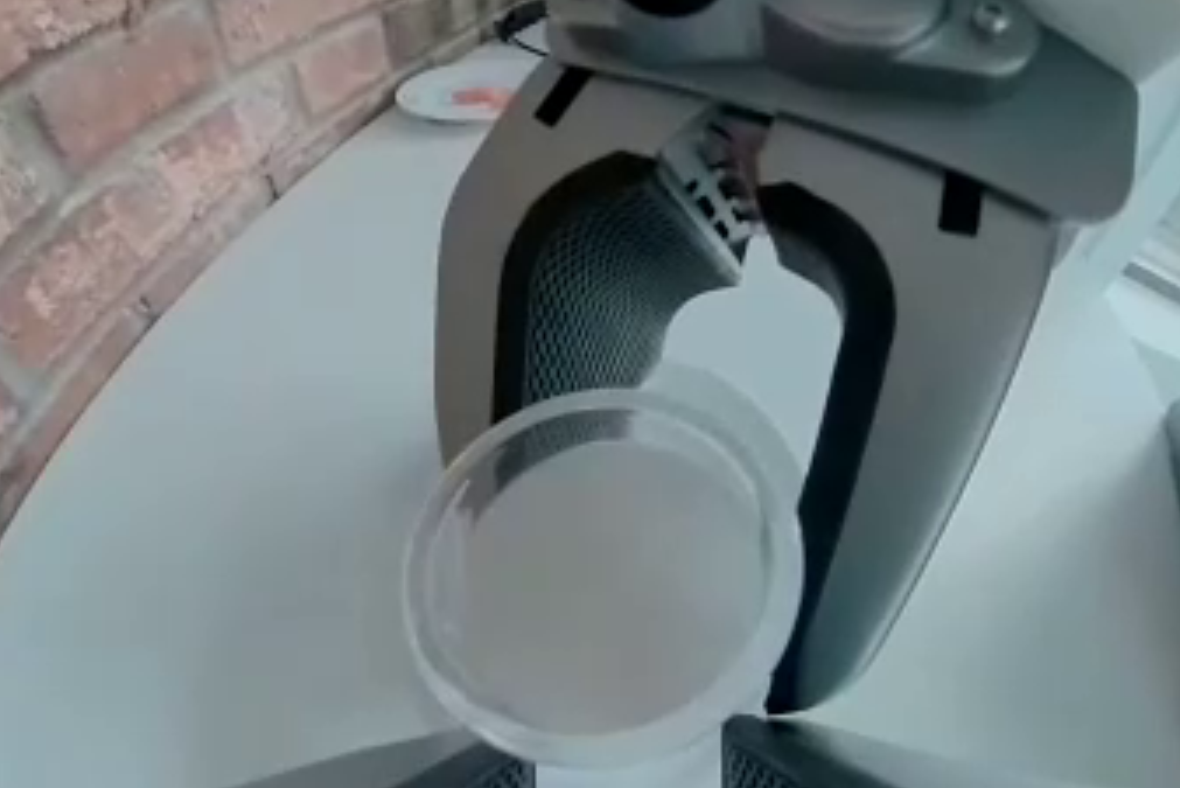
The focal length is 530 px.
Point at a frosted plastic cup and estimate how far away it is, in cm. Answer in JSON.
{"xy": [607, 565], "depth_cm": 7.5}
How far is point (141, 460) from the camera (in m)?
0.186
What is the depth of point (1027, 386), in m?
0.244
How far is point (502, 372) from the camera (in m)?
0.116
